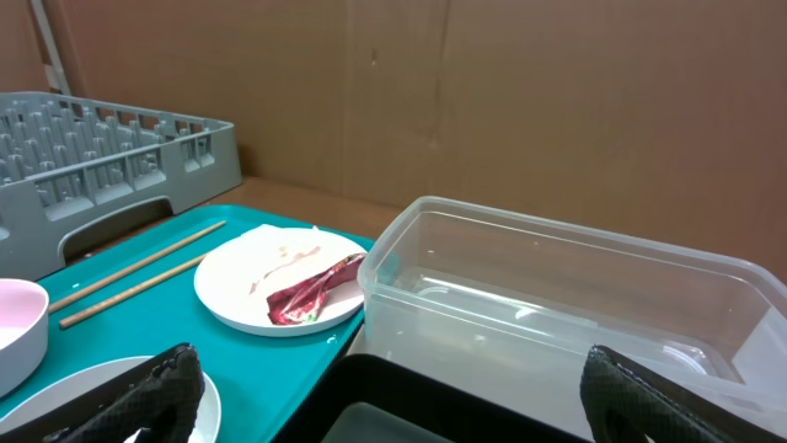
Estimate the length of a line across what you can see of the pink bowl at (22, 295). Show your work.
Real span ~ 7.6 cm
Edge pixels: (24, 281), (24, 379)
Span in pixels = 379 - 281 = 98 px
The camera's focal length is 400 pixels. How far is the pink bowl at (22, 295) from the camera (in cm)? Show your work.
Depth = focal length * real span / span in pixels = 400 * 7.6 / 98 = 31.0 cm
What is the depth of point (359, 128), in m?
0.63
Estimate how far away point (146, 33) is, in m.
0.70
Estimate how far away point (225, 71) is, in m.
0.67
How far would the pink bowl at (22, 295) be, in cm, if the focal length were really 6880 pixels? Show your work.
Depth = focal length * real span / span in pixels = 6880 * 7.6 / 98 = 533.6 cm
